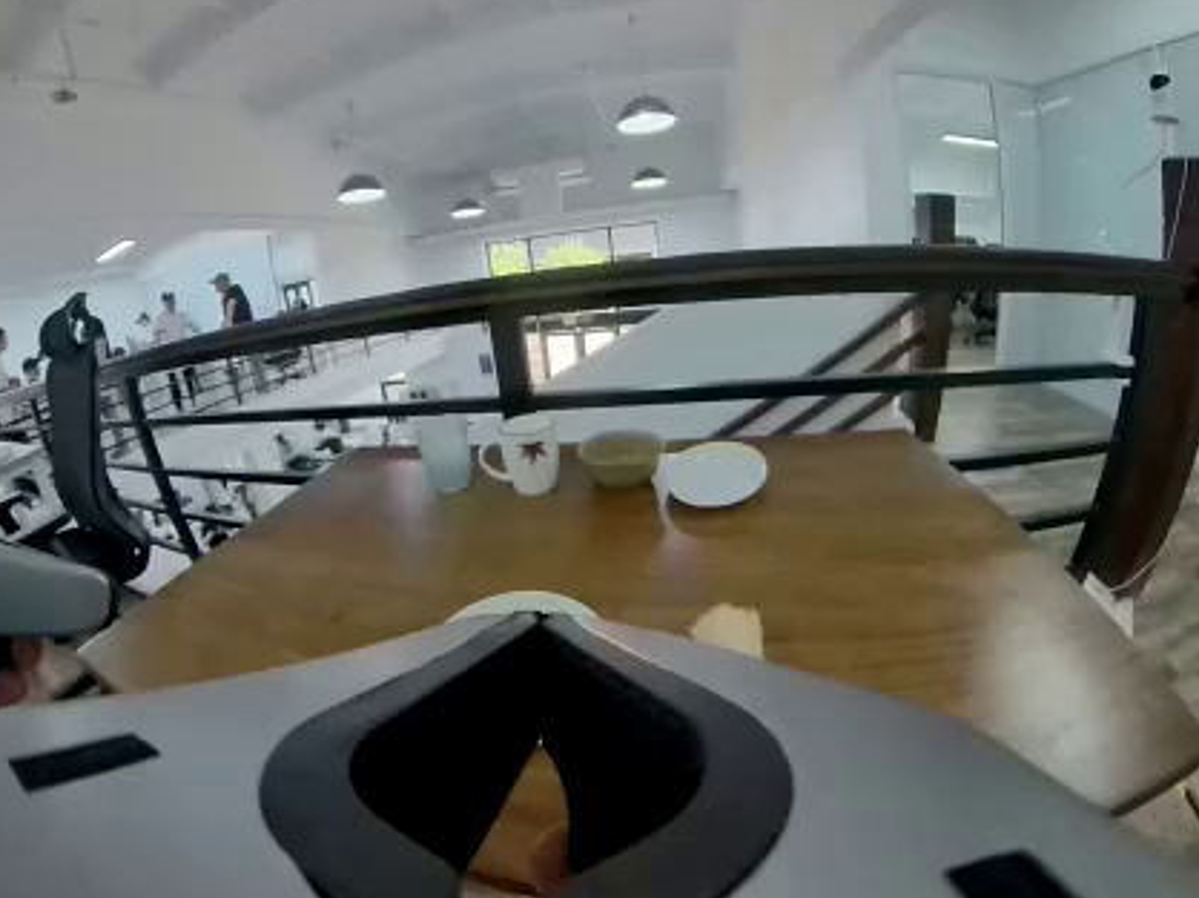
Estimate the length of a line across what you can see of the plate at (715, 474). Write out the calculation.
True span ≈ 13.3 cm
Edge pixels: (661, 474), (764, 474)
Span in the image = 764 - 661 = 103 px
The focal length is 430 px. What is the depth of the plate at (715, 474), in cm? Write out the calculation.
Depth = focal length × true span / span in the image = 430 × 13.3 / 103 = 55.5 cm
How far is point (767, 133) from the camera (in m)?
3.304
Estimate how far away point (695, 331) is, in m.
2.000
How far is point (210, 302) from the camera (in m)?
3.770
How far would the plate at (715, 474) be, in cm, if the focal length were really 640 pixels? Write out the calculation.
Depth = focal length × true span / span in the image = 640 × 13.3 / 103 = 82.6 cm
